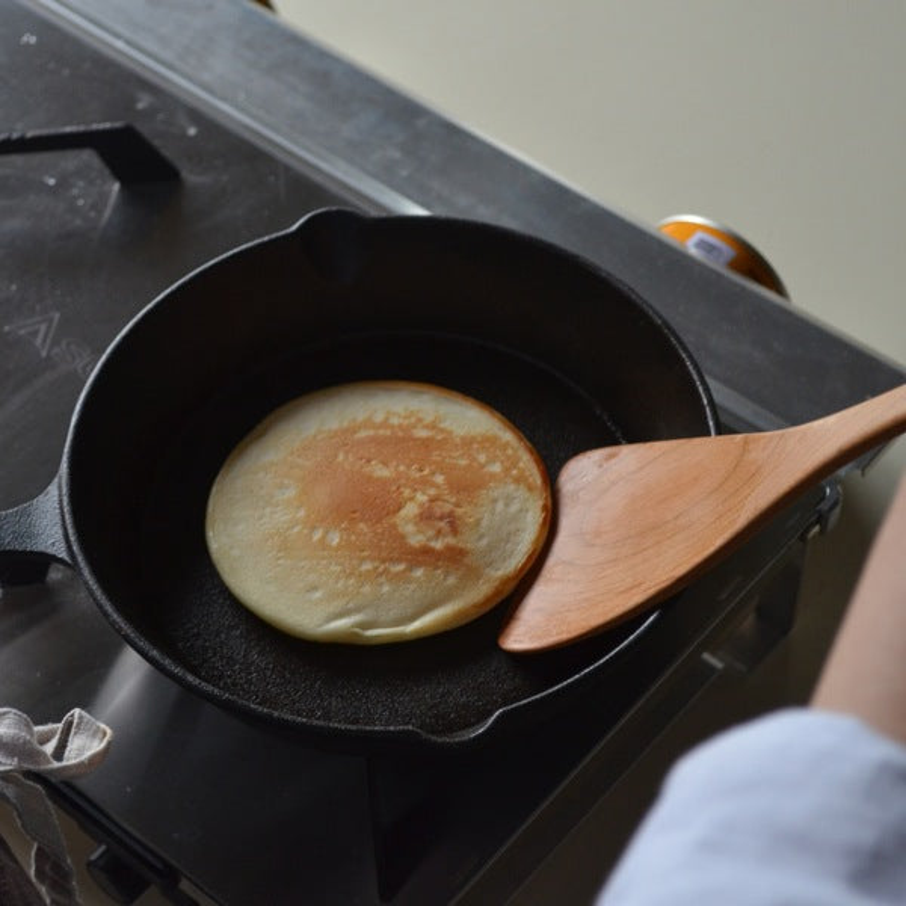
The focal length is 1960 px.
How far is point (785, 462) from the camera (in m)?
0.655
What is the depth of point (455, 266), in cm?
75.1
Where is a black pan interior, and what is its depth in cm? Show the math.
Location: (335, 351)
Edge pixels: (95, 595), (634, 301)
Size in the image = √((634 - 95)² + (595 - 301)²) = 614 px
Actual size ≈ 22.9 cm
Depth = focal length · actual size / size in the image = 1960 · 22.9 / 614 = 73.1 cm
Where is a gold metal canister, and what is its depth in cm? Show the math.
Location: (722, 249)
Edge pixels: (666, 218), (788, 295)
Size in the image = √((788 - 666)² + (295 - 218)²) = 144 px
Actual size ≈ 6.0 cm
Depth = focal length · actual size / size in the image = 1960 · 6.0 / 144 = 81.7 cm
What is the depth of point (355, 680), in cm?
67.3
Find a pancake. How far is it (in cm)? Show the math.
Location: (378, 514)
Edge pixels: (206, 535), (547, 489)
Size in the image = √((547 - 206)² + (535 - 489)²) = 344 px
Actual size ≈ 12.3 cm
Depth = focal length · actual size / size in the image = 1960 · 12.3 / 344 = 70.1 cm
